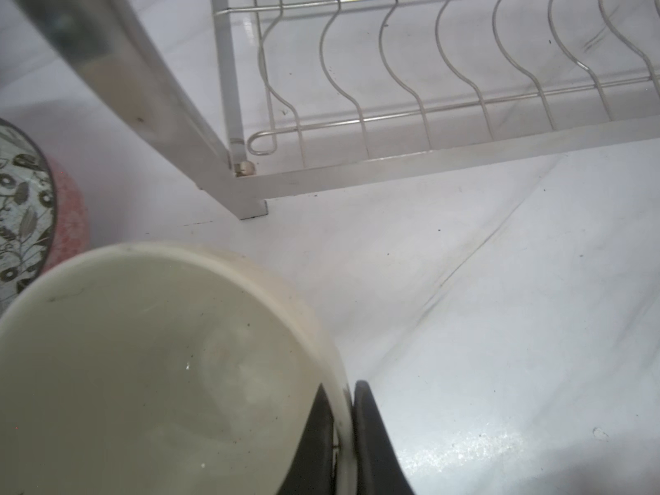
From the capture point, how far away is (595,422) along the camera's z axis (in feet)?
0.571

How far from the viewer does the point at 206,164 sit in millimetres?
119

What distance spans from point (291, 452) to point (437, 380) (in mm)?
102

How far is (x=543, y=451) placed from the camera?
17.3 cm

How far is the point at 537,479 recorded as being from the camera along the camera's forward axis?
17.1 cm

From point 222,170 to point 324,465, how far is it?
0.109m

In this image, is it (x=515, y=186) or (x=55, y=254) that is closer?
(x=55, y=254)

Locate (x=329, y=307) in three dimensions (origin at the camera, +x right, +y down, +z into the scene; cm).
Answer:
(0.0, 3.8, 18.9)

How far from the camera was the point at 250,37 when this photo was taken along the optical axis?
21.8 cm

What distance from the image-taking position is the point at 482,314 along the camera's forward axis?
18.6 centimetres

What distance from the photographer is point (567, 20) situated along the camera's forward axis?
21.3cm

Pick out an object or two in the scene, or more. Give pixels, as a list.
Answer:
- cream bowl (145,364)

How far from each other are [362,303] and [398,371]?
4.7cm

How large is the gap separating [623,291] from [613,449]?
9.6 centimetres

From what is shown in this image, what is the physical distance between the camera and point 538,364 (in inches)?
7.09

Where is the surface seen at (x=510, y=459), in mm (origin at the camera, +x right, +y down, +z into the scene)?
(114, 126, 173)

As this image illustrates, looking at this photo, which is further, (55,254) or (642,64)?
(642,64)

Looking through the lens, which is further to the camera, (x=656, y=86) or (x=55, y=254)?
(x=656, y=86)
